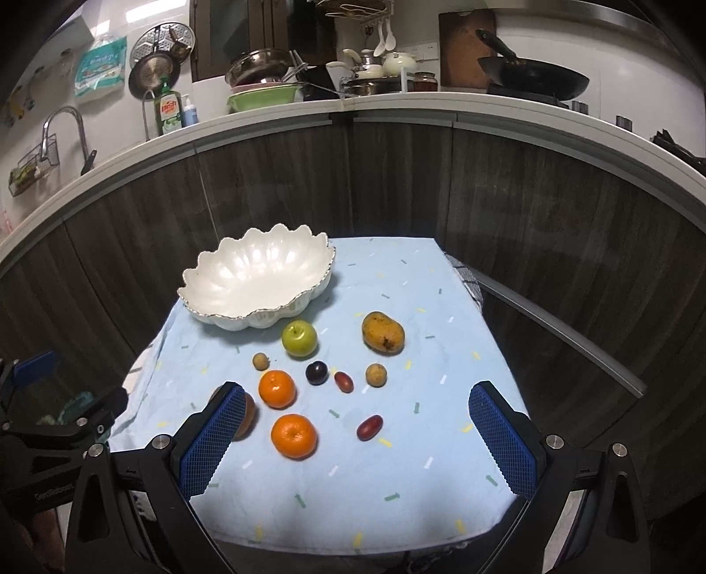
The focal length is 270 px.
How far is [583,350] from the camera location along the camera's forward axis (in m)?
0.400

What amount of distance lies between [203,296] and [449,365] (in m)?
0.426

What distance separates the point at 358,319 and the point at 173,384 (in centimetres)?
30.2

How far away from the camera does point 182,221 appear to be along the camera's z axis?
563mm

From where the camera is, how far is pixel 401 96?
18.48 inches

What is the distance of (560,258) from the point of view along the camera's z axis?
0.388m

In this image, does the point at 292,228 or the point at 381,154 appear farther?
the point at 292,228

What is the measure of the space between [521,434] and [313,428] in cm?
23.0

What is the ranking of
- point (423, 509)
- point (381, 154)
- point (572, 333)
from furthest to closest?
point (381, 154), point (572, 333), point (423, 509)

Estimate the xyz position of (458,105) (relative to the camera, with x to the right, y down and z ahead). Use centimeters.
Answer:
(19.2, -37.5, 38.7)

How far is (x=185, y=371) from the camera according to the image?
1.120 feet

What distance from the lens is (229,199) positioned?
2.021ft

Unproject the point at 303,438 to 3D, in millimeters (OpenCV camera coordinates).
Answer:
(-53, 132, 242)

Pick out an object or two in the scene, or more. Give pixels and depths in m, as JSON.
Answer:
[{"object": "white scalloped bowl", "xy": [258, 282], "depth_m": 0.499}, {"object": "dark plum", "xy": [317, 372], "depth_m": 0.319}, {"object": "green apple", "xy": [299, 338], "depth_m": 0.343}, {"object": "mango", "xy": [382, 331], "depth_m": 0.346}, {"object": "cloth-covered table", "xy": [397, 499], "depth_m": 0.210}]

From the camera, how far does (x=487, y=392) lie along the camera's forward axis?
91mm

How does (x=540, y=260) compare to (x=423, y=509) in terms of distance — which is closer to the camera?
(x=423, y=509)

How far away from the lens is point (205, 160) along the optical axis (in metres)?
0.521

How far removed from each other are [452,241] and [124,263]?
2.698 ft
